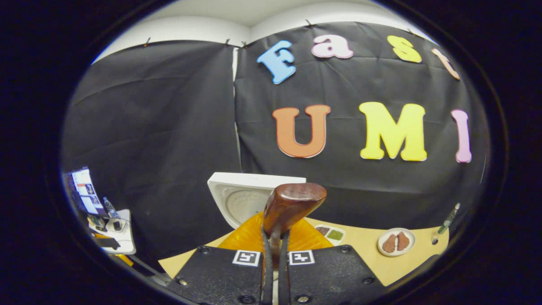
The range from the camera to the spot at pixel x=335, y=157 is 64.5 cm.
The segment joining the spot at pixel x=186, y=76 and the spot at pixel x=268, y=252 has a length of 121.6 cm.
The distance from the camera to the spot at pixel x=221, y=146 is 85.1 cm.
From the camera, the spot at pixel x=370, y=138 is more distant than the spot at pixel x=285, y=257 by 48.8 cm.
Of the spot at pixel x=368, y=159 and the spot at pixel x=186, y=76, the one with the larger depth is the spot at pixel x=186, y=76.
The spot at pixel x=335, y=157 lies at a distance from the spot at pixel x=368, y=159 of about 16.7 cm.
